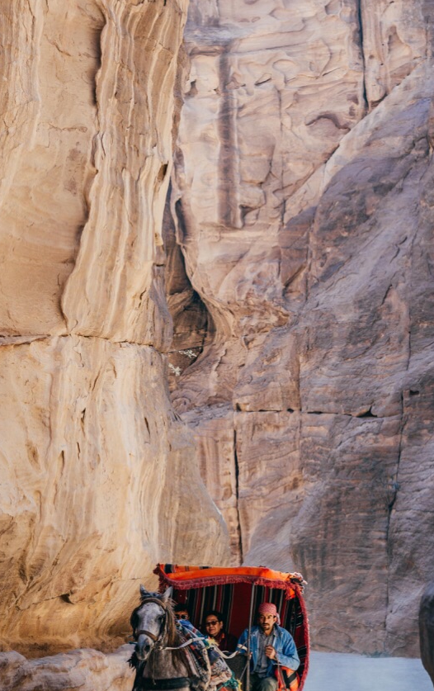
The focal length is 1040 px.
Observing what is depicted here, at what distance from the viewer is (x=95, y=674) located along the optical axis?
417 inches

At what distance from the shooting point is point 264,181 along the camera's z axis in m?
29.5

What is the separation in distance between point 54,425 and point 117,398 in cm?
137

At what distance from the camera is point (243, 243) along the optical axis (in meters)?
29.3

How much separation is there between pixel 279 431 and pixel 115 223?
15040 mm

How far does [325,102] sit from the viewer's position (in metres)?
29.1

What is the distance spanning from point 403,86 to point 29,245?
64.4 feet

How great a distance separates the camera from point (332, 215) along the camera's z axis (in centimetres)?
2605

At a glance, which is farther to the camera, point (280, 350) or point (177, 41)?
point (280, 350)

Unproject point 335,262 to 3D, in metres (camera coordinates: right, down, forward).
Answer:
(2.91, -2.03, 25.59)

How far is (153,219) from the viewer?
1201cm

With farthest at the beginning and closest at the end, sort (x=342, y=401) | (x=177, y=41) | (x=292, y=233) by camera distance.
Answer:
1. (x=292, y=233)
2. (x=342, y=401)
3. (x=177, y=41)

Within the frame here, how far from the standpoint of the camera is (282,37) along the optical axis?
29845 millimetres

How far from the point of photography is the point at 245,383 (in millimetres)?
26782

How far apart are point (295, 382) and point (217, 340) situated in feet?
16.8

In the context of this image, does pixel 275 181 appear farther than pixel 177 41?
Yes

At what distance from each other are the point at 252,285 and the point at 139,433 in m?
17.0

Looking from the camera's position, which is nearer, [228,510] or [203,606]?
[203,606]

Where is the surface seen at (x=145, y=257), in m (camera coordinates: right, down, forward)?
(-0.80, -0.98, 11.75)

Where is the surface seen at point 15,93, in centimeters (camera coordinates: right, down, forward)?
(-176, -220, 916)

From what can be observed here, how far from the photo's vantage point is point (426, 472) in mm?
19740

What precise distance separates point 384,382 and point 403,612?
522cm

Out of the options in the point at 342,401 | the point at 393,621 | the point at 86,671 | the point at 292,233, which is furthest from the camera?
the point at 292,233
